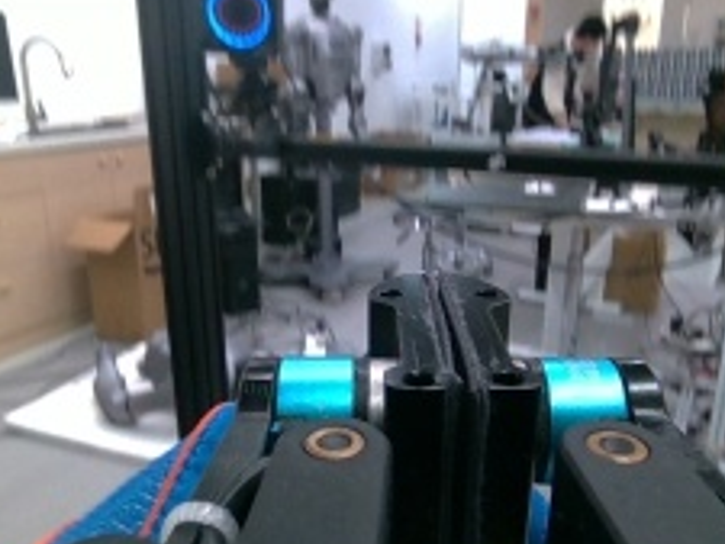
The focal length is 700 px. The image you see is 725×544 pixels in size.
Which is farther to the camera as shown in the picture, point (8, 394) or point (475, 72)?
point (475, 72)

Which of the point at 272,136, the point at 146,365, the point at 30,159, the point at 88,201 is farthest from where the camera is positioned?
the point at 88,201

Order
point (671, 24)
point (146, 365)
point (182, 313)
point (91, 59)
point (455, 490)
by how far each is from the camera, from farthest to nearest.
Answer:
point (671, 24), point (91, 59), point (146, 365), point (182, 313), point (455, 490)

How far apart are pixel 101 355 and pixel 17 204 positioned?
77.7 cm

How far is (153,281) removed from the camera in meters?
2.859

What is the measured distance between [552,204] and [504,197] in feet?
0.539

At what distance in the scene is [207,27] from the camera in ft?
3.474

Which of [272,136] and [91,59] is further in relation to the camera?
[91,59]

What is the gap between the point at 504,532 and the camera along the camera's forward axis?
0.085 metres

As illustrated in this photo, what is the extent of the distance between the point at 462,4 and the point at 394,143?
13.890ft

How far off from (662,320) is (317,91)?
6.533 feet

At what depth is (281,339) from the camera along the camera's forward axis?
2.951 meters

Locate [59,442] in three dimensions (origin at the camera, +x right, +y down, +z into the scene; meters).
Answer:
(-0.945, 0.534, 2.158)

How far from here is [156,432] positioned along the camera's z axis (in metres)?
2.162

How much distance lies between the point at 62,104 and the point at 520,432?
365.4cm

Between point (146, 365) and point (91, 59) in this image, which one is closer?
point (146, 365)

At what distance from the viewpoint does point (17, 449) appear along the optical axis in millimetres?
2118

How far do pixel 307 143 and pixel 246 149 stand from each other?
0.121 metres

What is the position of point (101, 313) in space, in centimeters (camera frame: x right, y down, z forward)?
(-110.8, 18.0, 296.6)

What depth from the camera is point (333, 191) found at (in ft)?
12.717

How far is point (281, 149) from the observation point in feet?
3.769

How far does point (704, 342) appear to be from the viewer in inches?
111.53

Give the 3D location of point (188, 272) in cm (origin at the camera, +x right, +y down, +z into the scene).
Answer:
(-32.0, 0.1, 129.1)
